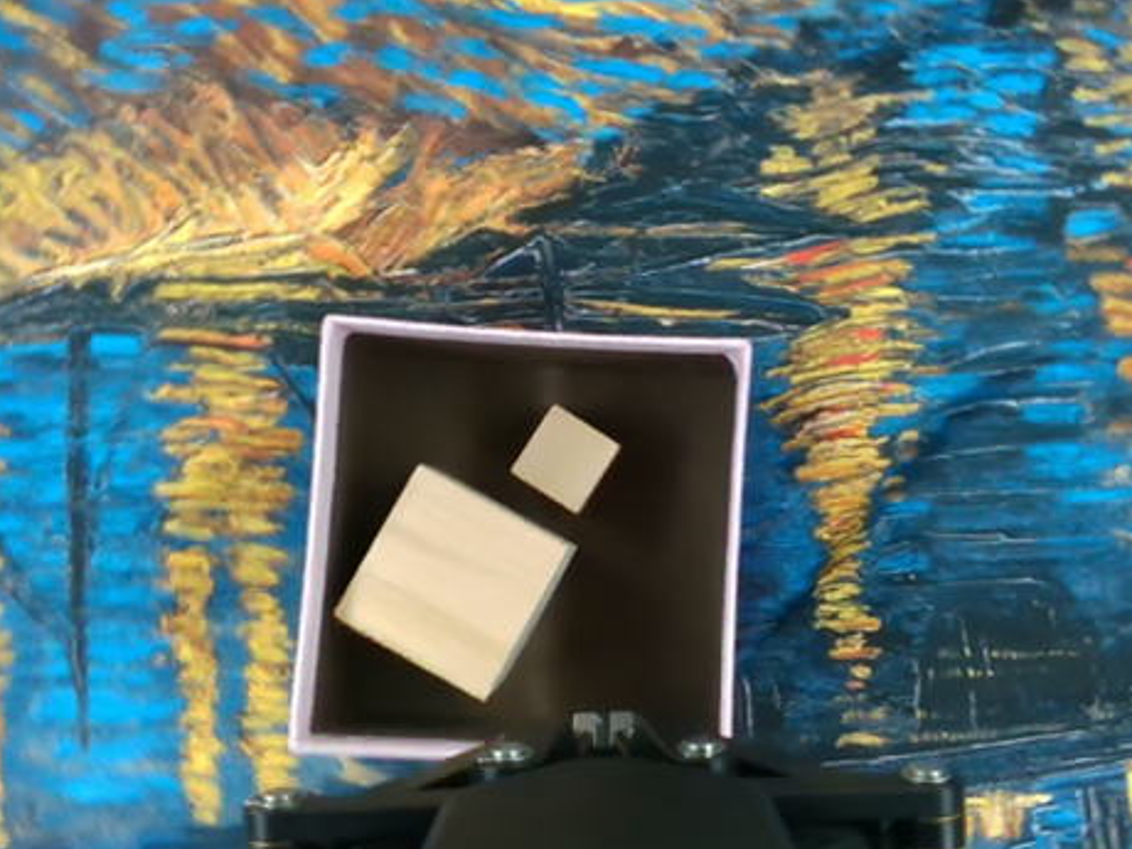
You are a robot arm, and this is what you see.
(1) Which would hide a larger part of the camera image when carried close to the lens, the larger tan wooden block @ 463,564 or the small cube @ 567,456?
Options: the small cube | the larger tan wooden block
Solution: the larger tan wooden block
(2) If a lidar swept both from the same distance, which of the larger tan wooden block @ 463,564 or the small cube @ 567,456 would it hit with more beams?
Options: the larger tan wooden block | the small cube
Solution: the larger tan wooden block
